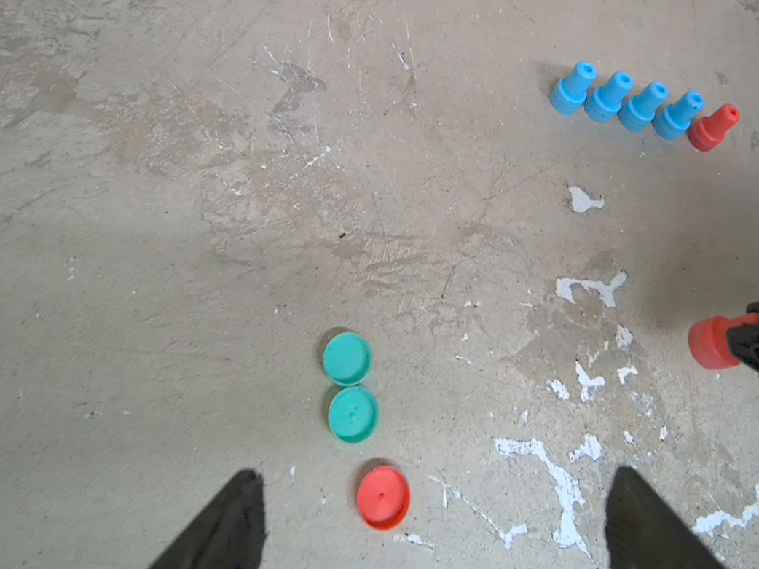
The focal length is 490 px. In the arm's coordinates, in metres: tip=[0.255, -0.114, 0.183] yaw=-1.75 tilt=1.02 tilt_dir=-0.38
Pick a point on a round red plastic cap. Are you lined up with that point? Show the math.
Round red plastic cap: pixel (386, 495)
Going straight down, the gripper lands at: (331, 512)
Error right in the picture ≈ 0.026 m
Error up in the picture ≈ 0.007 m
Picture right, in the arm's axes = (cos(yaw), sin(yaw)) = (cos(-1.75), sin(-1.75)) = (-0.178, -0.984)
Picture up, in the arm's axes = (-sin(yaw), cos(yaw)) = (0.984, -0.178)
Move = error right × picture right + error up × picture up = 0.026 × (-0.178, -0.984) + 0.007 × (0.984, -0.178) = (0.002, -0.027) m
New position = tip + move = (0.255, -0.114) + (0.002, -0.027) = (0.257, -0.141) m
Length of the move = √(0.002² + (-0.027)²) = 0.027 m
Lined up (within 0.02 m)? 0.027 ≥ 0.02, so no
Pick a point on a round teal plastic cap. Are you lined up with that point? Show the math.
Round teal plastic cap: pixel (352, 414)
Going straight down, the gripper lands at: (331, 512)
Error right in the picture ≈ 0.007 m
Error up in the picture ≈ 0.042 m
Picture right, in the arm's axes = (cos(yaw), sin(yaw)) = (cos(-1.75), sin(-1.75)) = (-0.178, -0.984)
Picture up, in the arm's axes = (-sin(yaw), cos(yaw)) = (0.984, -0.178)
Move = error right × picture right + error up × picture up = 0.007 × (-0.178, -0.984) + 0.042 × (0.984, -0.178) = (0.040, -0.014) m
New position = tip + move = (0.255, -0.114) + (0.040, -0.014) = (0.295, -0.128) m
Length of the move = √(0.040² + (-0.014)²) = 0.042 m
Lined up (within 0.02 m)? 0.042 ≥ 0.02, so no
